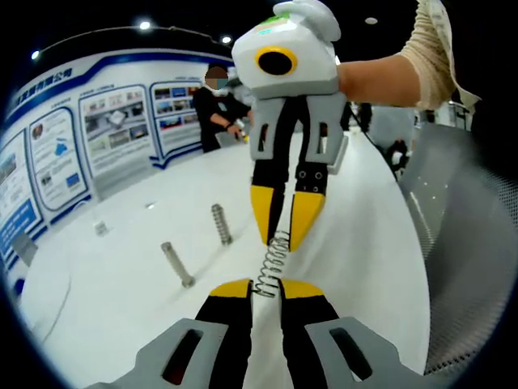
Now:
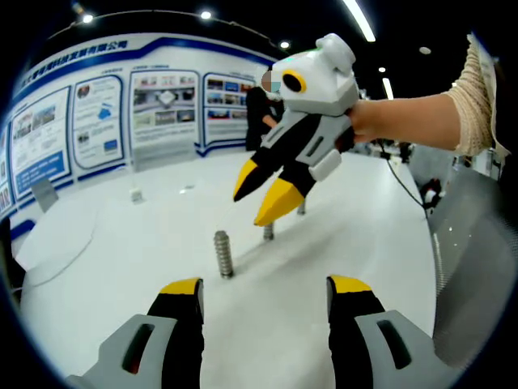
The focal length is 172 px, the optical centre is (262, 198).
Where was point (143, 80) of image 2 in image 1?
[92, 105]
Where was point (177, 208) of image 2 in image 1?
[139, 231]
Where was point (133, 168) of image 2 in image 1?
[97, 198]
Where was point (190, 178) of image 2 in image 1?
[149, 195]
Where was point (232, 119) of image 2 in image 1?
[185, 124]
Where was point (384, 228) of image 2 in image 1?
[351, 202]
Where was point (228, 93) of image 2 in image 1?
[176, 99]
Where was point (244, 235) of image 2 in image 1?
[202, 244]
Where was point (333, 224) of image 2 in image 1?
hidden
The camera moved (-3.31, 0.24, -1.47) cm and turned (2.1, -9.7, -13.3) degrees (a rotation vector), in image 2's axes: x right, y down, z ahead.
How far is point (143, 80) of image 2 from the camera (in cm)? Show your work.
In image 1: (92, 105)
Lens distortion: too large to triangulate
Estimated depth ≈ 129.4 cm
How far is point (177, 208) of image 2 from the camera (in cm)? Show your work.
In image 1: (139, 231)
Lens distortion: too large to triangulate
Estimated depth ≈ 34.7 cm
